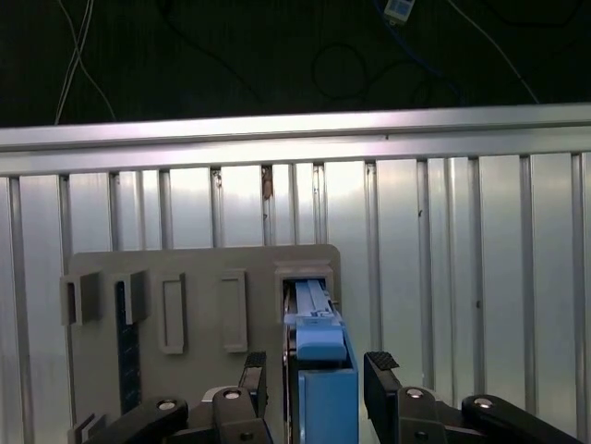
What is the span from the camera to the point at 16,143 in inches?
11.08

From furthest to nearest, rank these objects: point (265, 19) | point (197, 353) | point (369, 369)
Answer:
point (265, 19), point (197, 353), point (369, 369)

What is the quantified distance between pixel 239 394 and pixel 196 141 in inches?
8.38

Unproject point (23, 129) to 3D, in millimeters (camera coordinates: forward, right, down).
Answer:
(283, -211, -75)

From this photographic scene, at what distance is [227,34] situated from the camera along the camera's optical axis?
111.4 cm

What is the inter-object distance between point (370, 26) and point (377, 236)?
1.03m

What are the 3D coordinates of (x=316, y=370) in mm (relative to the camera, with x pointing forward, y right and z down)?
(129, 8, 51)

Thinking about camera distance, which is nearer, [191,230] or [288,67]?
[191,230]

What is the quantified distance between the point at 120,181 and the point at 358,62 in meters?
1.00

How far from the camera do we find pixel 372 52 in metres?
1.11

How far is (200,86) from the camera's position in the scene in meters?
1.12

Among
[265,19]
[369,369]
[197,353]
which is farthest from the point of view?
[265,19]

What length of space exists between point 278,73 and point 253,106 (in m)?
0.13

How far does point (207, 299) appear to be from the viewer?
27.6 cm

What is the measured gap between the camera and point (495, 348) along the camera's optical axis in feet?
0.93

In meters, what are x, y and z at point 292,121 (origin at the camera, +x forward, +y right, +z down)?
(0.281, -0.001, -0.080)

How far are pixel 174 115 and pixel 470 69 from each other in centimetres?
91.5

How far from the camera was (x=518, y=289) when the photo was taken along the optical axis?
283mm

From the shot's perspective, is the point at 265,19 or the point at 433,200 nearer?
the point at 433,200

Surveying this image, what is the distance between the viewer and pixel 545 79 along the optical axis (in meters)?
1.11

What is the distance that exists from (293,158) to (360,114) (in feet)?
0.20

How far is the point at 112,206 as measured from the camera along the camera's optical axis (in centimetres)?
28.7
